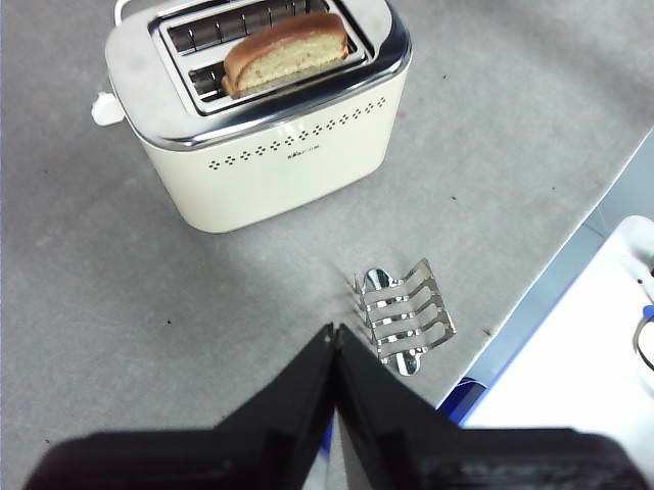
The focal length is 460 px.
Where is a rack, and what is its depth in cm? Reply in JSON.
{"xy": [404, 317], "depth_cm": 49.1}
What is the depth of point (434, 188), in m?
0.559
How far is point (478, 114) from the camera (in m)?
0.607
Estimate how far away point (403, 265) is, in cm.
51.5
